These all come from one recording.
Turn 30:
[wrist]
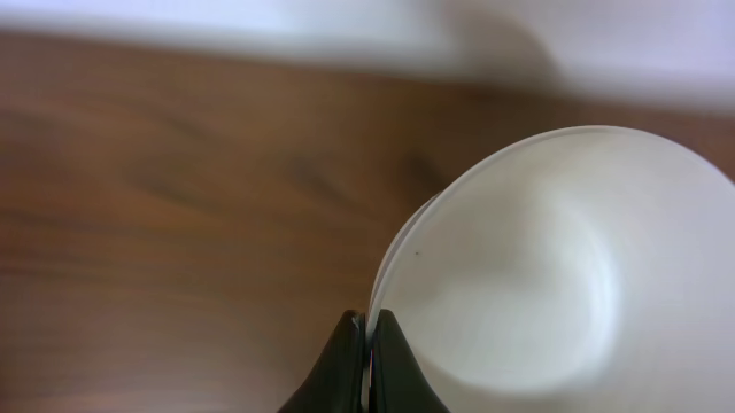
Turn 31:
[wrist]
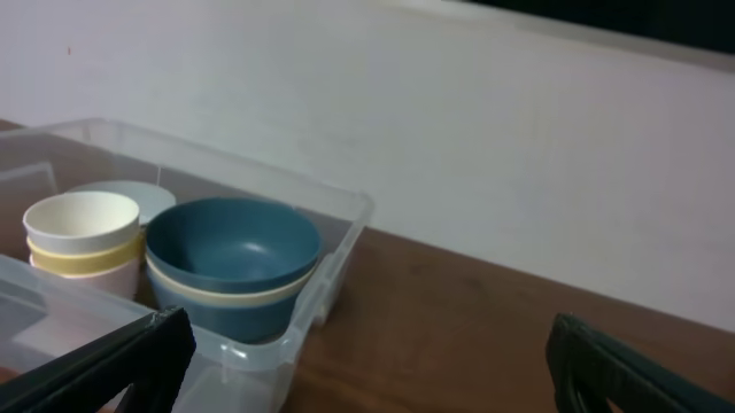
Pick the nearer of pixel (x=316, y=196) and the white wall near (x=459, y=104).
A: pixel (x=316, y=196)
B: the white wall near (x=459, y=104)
A
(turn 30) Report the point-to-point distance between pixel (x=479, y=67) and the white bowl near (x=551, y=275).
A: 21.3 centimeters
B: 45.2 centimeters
A
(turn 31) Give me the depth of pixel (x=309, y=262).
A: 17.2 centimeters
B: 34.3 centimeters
B
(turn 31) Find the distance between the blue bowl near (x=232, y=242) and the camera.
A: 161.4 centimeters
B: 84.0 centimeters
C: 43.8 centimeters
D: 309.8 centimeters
C
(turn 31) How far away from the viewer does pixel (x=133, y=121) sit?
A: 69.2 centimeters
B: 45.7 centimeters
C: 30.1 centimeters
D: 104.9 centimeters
A
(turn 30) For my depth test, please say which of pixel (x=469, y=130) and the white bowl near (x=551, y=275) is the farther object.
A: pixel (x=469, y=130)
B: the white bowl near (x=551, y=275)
A
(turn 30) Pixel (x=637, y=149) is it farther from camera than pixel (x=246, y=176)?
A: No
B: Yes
A
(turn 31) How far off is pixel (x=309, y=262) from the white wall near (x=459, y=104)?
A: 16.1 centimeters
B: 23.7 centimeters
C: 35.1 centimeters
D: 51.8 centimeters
C
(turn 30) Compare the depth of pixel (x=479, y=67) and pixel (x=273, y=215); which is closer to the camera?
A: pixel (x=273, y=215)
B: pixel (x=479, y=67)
A
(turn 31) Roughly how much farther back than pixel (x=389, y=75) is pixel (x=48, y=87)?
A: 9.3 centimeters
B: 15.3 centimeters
B
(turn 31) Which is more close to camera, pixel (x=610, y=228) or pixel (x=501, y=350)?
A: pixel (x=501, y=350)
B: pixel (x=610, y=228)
A
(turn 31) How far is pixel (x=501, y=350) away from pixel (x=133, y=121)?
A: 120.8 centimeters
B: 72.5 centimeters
B
